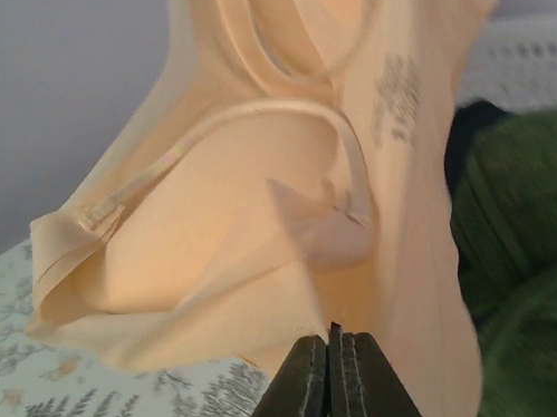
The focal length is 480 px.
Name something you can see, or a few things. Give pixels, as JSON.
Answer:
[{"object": "bra", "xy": [279, 176]}]

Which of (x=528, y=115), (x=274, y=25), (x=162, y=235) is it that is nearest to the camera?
(x=162, y=235)

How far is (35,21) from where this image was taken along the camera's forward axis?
44.8 centimetres

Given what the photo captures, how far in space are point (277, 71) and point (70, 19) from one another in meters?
0.338

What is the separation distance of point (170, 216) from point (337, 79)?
0.270ft

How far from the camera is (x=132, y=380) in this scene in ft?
1.189

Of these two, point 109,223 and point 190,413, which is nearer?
point 109,223

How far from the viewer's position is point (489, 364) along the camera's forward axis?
21.1cm

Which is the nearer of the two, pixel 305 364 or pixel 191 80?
pixel 305 364

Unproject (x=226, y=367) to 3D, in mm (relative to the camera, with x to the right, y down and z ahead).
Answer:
(-36, 111, 345)

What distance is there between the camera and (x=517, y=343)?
8.30 inches

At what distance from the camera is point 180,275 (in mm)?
177

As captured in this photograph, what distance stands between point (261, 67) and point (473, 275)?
0.161 m

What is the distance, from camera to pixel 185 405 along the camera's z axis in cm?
33.7

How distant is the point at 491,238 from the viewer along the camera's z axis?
0.253m

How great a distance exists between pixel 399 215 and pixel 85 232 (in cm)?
12.7

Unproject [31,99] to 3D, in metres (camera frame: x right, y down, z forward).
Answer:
(-0.236, -0.105, 0.483)

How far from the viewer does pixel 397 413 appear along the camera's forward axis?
0.203 feet
